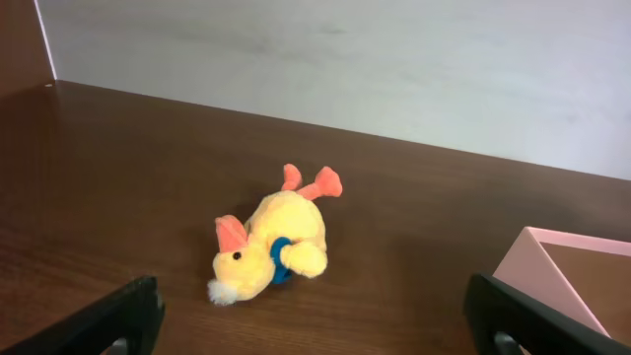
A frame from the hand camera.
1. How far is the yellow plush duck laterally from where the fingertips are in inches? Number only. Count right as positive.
-1.4
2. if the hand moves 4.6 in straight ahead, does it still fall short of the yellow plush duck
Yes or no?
yes
